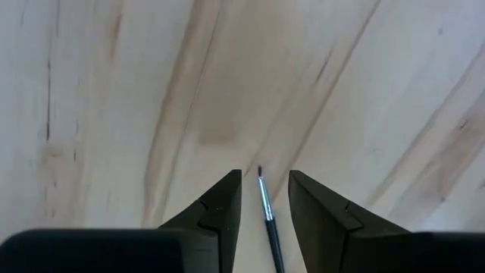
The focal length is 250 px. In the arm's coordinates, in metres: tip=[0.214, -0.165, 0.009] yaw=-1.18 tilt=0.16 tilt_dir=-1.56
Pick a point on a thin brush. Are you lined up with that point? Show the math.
Thin brush: at (267, 216)
Going straight down, the gripper lands at: (257, 157)
Error right in the image ~ 0.006 m
Error up in the image ~ -0.040 m
Image right, in the arm's axes = (cos(yaw), sin(yaw)) = (cos(-1.18), sin(-1.18)) = (0.381, -0.925)
Image up, in the arm's axes = (-sin(yaw), cos(yaw)) = (0.925, 0.381)
Move = error right * image right + error up * image up = 0.006 * (0.381, -0.925) + (-0.040) * (0.925, 0.381) = (-0.035, -0.021) m
New position = tip + move = (0.214, -0.165) + (-0.035, -0.021) = (0.179, -0.186) m
Distance to move = sqrt((-0.035)**2 + (-0.021)**2) = 0.041 m
Lined up (within 0.02 m)? 0.041 >= 0.02, so no
